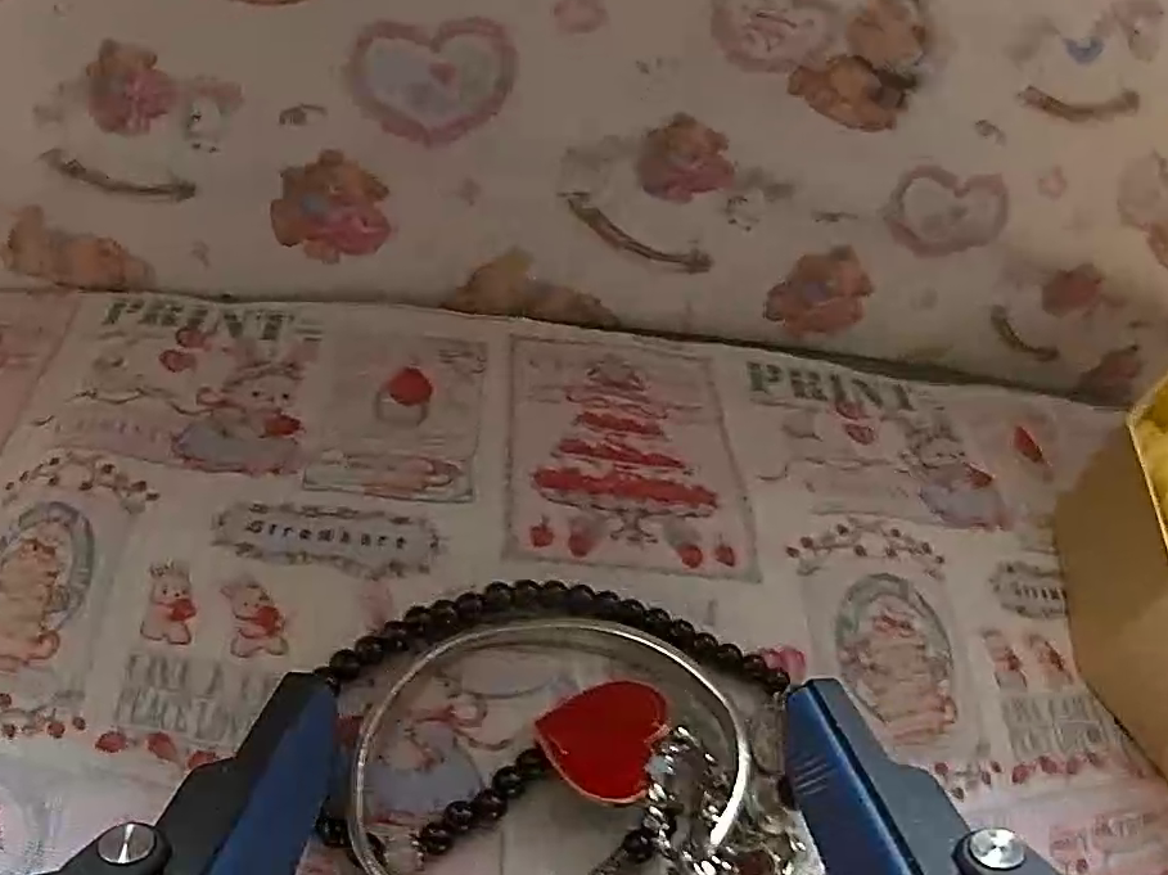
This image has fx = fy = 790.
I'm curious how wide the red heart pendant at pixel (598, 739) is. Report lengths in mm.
19 mm
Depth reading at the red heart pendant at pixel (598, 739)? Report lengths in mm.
125 mm
